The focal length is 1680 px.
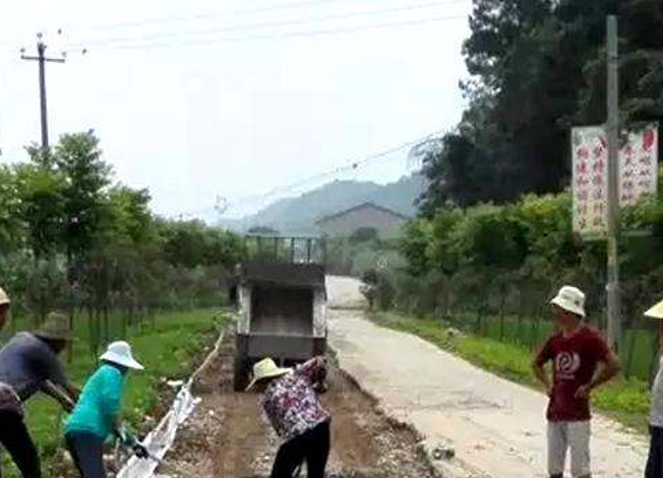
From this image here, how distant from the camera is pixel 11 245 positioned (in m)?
25.1

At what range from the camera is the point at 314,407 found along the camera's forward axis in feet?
37.2

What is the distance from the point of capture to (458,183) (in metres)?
76.4

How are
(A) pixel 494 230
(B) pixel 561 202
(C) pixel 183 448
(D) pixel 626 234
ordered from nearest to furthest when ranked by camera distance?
(C) pixel 183 448 < (D) pixel 626 234 < (B) pixel 561 202 < (A) pixel 494 230

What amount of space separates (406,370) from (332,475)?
61.1 ft

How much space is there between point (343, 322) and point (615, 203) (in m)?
33.4

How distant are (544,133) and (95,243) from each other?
35249mm

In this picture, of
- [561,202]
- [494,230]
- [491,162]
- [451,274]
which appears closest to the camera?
[561,202]

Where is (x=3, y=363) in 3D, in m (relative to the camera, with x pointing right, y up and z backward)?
(-2.42, -0.92, -12.32)

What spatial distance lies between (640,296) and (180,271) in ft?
135

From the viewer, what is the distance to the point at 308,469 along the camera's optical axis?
11.8m

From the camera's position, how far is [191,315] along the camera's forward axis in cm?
6247

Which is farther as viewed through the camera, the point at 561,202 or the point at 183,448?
the point at 561,202

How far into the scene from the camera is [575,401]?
11.7m

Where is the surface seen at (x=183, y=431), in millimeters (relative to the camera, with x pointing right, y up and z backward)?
(-1840, -2406, -20865)

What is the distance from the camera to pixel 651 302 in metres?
27.7

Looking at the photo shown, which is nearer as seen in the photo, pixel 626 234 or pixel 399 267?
pixel 626 234

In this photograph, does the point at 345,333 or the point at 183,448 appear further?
the point at 345,333

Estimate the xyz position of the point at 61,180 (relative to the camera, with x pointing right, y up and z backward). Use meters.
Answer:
(-4.81, 1.04, -29.80)

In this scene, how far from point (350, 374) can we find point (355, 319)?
31.3 m

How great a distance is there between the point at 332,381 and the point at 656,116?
21175 millimetres

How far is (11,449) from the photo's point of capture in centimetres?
1194

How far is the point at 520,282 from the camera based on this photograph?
43846 millimetres
